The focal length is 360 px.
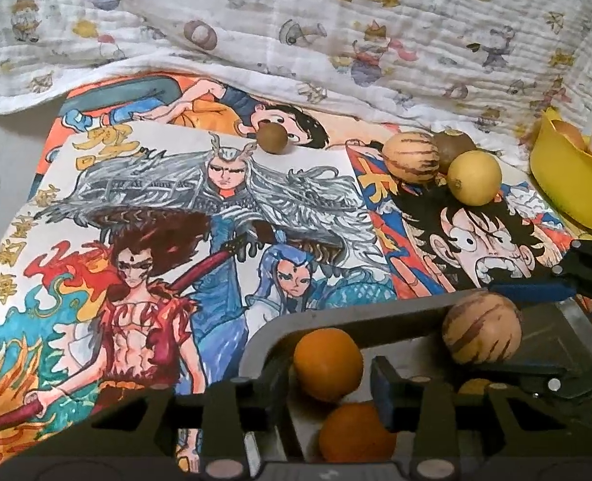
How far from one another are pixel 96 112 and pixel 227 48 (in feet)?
0.472

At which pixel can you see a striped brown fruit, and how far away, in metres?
(481,328), 0.175 metres

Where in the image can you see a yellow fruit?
[475, 178]

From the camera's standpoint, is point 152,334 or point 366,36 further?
point 366,36

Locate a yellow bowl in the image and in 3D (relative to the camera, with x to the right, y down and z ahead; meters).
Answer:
[579, 183], at (0.356, -0.084, 0.350)

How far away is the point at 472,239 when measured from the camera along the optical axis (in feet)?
0.969

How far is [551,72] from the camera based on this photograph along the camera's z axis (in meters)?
0.375

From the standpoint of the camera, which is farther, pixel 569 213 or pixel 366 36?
pixel 569 213

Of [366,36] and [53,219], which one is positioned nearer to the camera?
[53,219]

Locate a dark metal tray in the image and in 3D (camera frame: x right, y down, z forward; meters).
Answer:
[366,316], at (0.039, 0.043, 0.196)

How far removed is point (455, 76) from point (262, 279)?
0.356 m

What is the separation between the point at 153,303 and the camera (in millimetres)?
173

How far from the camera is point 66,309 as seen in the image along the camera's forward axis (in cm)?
15.4

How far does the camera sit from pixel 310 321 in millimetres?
185

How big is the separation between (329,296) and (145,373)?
0.116m

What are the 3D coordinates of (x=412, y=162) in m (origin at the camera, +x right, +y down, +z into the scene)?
(0.102, -0.071, 0.304)

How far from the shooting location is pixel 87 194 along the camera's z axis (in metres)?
0.218

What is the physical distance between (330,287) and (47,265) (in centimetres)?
17.0

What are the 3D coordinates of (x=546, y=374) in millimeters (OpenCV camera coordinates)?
(130, 68, 145)

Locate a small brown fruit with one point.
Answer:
(272, 137)

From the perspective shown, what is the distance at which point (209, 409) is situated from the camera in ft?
0.275

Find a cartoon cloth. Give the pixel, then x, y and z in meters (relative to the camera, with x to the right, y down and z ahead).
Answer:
(143,251), at (-0.088, 0.005, 0.194)

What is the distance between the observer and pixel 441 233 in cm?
29.1
